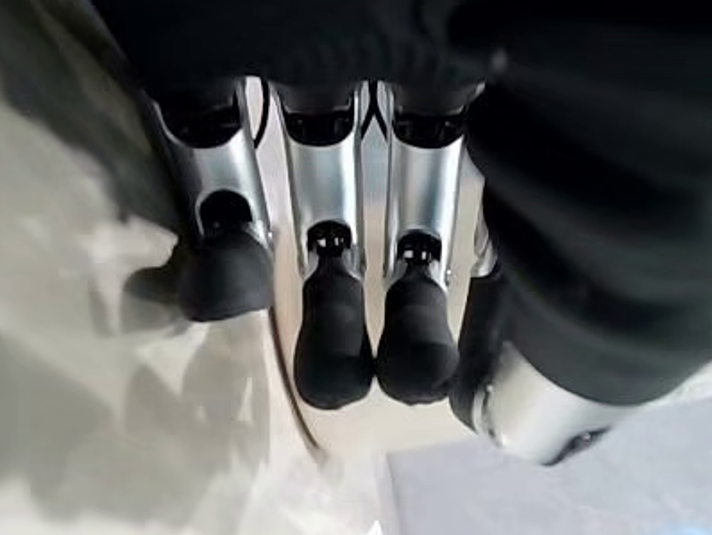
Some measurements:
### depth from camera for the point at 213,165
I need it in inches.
4.7 in

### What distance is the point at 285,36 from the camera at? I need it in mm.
73 mm

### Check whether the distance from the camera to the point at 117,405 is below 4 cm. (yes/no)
no

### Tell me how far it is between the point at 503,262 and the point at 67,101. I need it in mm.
75 mm

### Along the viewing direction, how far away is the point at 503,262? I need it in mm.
79 mm

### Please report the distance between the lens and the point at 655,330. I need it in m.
0.066 m

